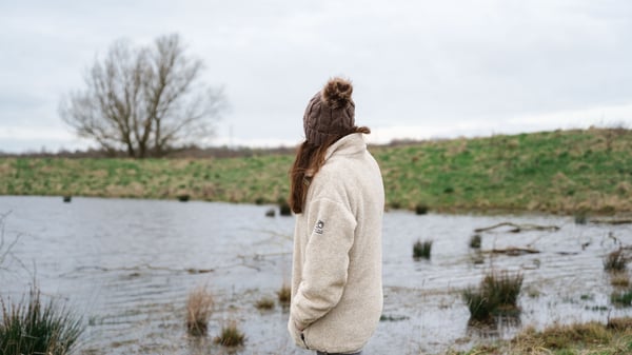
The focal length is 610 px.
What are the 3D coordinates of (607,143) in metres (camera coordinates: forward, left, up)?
(25.14, -12.05, 1.40)

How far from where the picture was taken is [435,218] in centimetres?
1930

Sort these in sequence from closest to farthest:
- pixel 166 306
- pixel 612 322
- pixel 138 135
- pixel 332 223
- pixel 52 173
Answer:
pixel 332 223
pixel 612 322
pixel 166 306
pixel 52 173
pixel 138 135

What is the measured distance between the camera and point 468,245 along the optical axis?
43.5 ft

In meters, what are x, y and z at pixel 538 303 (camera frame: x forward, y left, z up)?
(7.73, -2.84, -1.61)

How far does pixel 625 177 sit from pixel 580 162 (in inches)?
95.0

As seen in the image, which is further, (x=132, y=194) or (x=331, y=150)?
(x=132, y=194)

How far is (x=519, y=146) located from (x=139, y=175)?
1956cm

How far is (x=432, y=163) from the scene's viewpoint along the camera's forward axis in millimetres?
27688

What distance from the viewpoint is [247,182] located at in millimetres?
29969

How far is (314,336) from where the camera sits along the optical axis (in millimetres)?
2807

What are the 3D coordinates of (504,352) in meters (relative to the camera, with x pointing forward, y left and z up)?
(5.37, -1.66, -1.55)

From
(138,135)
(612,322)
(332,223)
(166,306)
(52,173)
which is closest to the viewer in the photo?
(332,223)

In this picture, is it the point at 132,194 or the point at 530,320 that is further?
the point at 132,194

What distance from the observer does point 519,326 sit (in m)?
6.71

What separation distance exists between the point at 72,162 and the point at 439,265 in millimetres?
29357

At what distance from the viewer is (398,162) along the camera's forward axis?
2902 centimetres

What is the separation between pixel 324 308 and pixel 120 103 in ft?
131

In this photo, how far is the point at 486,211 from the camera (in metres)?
21.2

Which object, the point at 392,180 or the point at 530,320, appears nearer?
the point at 530,320

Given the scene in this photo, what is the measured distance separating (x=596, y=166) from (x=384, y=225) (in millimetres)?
10930

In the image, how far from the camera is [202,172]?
33375 mm

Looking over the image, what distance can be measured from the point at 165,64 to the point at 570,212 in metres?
29.8
